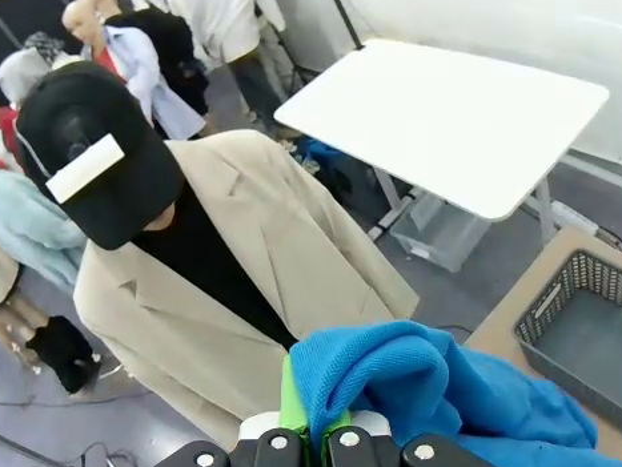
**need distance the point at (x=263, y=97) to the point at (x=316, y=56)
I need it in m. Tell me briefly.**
It comes to 0.54 meters.

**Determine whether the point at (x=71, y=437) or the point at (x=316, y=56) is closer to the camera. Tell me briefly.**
the point at (x=71, y=437)

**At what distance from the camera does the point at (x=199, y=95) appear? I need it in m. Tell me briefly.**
That's 2.32 meters.

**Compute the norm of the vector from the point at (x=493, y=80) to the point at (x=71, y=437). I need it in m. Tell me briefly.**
~2.98 meters

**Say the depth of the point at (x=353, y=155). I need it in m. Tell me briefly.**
That's 1.36 meters.

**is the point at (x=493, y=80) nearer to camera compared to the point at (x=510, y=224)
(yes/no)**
yes

